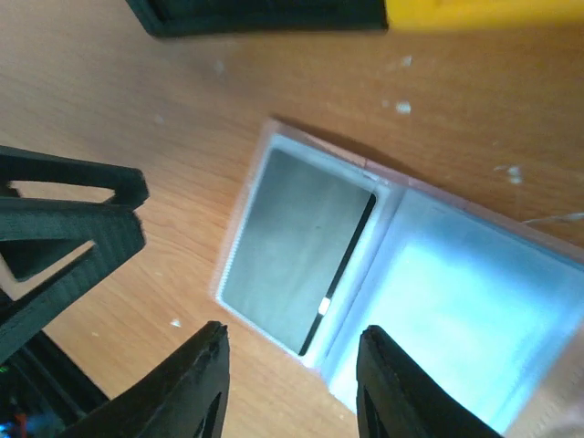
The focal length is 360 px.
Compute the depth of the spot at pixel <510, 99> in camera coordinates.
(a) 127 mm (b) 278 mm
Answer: a
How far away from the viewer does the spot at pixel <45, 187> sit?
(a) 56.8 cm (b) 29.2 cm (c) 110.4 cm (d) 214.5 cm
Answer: b
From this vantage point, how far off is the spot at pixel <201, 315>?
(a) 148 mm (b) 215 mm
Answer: b
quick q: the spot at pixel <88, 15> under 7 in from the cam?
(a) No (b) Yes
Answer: a
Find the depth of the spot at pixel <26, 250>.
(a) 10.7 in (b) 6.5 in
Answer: b
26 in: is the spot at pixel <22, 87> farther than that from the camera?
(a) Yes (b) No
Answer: b
